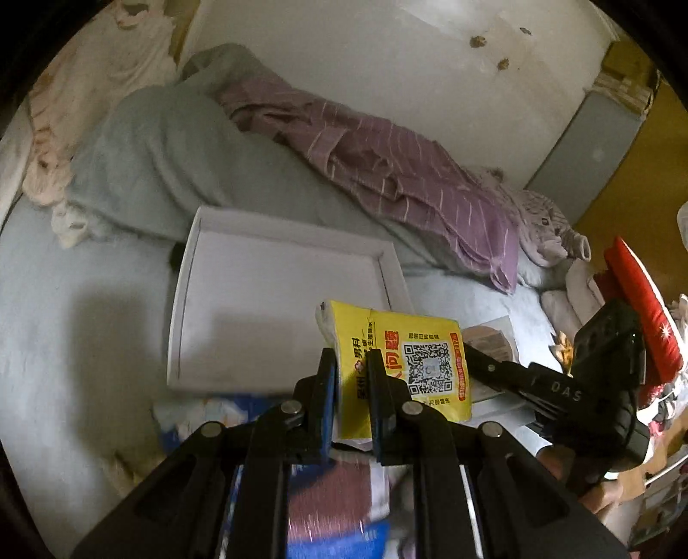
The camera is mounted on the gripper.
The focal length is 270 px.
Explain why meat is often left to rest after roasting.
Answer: Resting lets the juices settle back through the meat, so less is lost when it is cut.
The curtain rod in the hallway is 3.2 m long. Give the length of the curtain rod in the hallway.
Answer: The curtain rod in the hallway is 3.2 m long.
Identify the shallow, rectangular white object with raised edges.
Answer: An open, empty box or tray
Find the depth of the white tray at (275,301). (in inches) A rough figure will do.
Answer: 11
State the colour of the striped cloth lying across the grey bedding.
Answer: The striped cloth is a dusty purple with pale stripes.
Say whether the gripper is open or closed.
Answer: Partly open, around a packet
